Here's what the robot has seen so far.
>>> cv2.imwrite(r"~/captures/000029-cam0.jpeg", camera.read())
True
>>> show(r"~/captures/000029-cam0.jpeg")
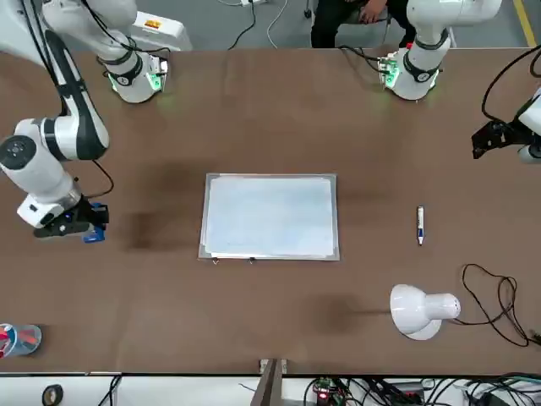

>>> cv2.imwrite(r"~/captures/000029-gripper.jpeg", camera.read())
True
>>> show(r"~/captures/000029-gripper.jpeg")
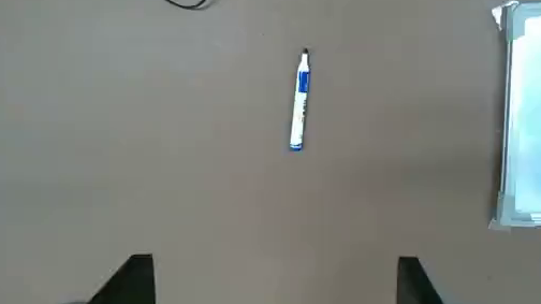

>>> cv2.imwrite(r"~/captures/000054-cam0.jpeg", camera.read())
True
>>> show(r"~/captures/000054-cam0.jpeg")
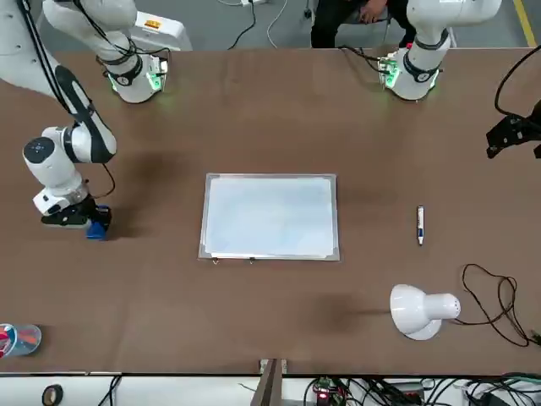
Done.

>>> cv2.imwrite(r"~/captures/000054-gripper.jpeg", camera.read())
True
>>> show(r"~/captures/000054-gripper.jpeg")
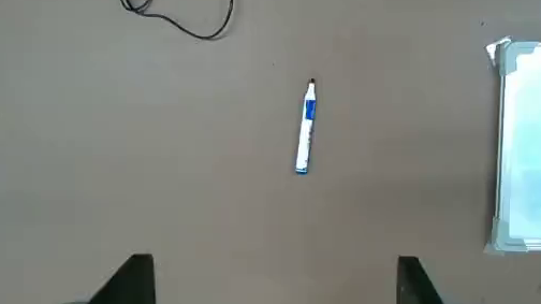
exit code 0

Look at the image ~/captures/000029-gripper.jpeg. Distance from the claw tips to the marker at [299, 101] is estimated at 0.41 m.
